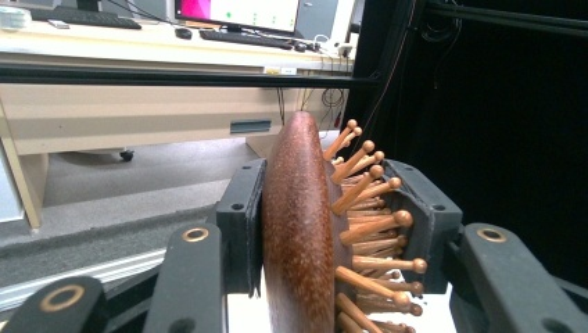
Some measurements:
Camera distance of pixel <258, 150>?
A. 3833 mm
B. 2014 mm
B. 2014 mm
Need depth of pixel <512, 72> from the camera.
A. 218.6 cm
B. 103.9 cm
B. 103.9 cm
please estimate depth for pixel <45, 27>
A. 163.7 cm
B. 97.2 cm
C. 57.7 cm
B. 97.2 cm
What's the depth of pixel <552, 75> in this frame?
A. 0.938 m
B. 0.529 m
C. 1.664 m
A. 0.938 m
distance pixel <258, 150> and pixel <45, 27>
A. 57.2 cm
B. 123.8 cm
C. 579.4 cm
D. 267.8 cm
B. 123.8 cm
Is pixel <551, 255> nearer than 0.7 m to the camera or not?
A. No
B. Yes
A. No
